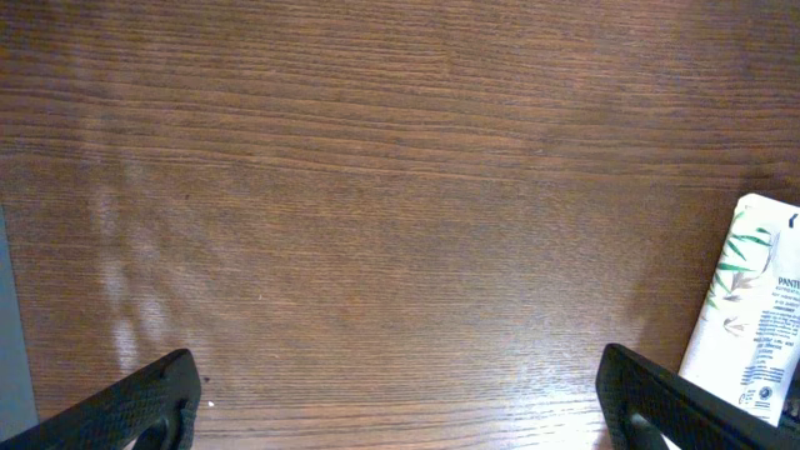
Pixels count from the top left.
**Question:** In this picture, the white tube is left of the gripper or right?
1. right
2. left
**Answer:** 1

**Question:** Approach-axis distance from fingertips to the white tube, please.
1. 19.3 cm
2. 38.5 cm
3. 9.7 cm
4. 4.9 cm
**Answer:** 3

